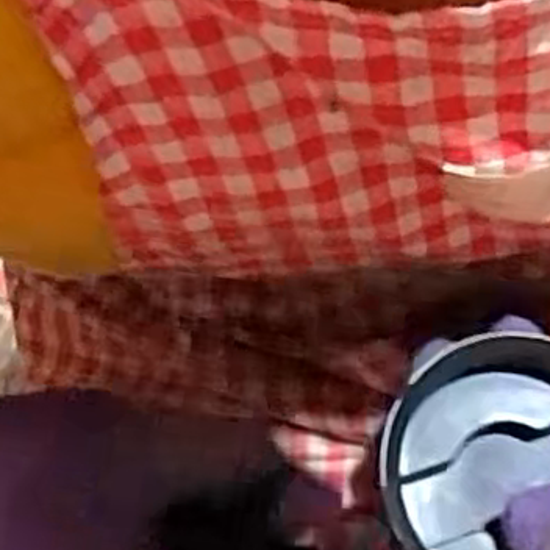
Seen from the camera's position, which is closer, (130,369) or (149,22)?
(149,22)

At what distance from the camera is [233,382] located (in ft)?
1.387

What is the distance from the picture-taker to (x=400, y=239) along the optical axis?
31.9cm

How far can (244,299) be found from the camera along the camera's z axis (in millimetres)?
422

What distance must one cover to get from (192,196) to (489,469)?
0.395 feet

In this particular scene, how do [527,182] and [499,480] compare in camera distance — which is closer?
[527,182]

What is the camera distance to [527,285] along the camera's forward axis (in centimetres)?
40.1

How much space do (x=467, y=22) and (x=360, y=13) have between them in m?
0.023

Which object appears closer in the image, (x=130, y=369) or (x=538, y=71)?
(x=538, y=71)

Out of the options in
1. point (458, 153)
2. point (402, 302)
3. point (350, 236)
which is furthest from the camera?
point (402, 302)

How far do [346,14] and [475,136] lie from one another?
0.179 feet

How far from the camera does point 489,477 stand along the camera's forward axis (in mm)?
317

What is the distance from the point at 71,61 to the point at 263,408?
21.2cm

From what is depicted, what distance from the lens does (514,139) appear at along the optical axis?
0.864 ft

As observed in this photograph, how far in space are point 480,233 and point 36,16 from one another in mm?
156

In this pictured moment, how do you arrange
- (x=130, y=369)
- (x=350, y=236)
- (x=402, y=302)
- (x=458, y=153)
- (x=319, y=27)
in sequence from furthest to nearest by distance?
(x=130, y=369) > (x=402, y=302) > (x=350, y=236) > (x=458, y=153) > (x=319, y=27)

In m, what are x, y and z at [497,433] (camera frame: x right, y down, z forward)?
(0.067, 0.048, 0.320)

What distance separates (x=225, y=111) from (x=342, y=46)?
40 millimetres

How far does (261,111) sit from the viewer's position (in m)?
0.267

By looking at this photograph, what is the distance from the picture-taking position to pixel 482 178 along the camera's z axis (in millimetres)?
268

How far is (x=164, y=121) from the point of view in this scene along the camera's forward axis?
0.266 metres

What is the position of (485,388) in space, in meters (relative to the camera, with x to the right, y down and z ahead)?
(0.061, 0.033, 0.309)

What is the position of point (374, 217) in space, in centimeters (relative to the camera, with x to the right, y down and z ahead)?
(2.9, -1.7, 30.7)
